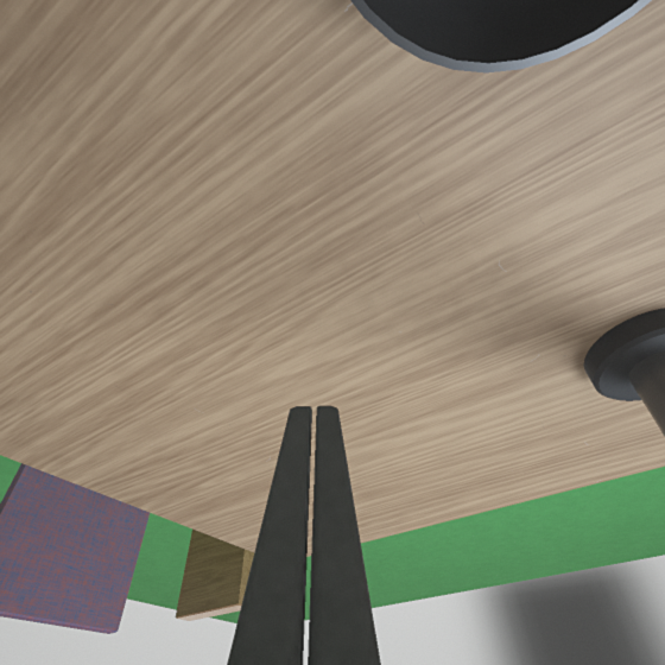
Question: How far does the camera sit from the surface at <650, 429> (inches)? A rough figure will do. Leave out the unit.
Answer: 17

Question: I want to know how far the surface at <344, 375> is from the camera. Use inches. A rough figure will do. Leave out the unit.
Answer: 14

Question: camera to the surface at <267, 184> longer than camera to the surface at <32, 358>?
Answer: no

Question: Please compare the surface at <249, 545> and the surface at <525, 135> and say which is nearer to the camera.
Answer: surface at <525, 135>

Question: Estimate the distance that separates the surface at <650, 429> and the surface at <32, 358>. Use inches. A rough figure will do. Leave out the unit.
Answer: 22

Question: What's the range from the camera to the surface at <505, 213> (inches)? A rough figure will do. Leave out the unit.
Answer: 10

